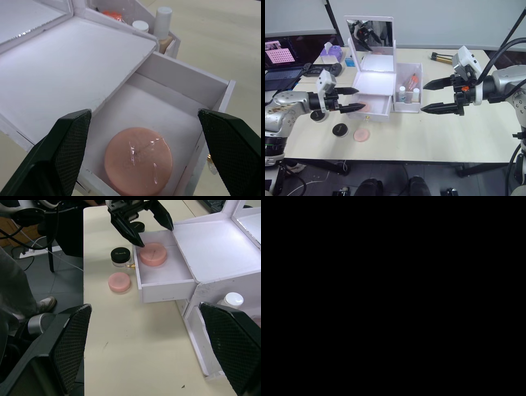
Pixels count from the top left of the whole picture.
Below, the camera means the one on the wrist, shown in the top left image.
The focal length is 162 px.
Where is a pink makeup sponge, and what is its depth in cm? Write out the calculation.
Pixel: (138, 159)
Opposite edges: (104, 161), (172, 161)
Size in pixels = 172 − 104 = 68 px
Physical size ≈ 5.1 cm
Depth = focal length × physical size ÷ size in pixels = 162 × 5.1 ÷ 68 = 12.1 cm
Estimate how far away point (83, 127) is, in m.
0.089
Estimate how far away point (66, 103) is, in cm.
11.7
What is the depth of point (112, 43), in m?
0.172
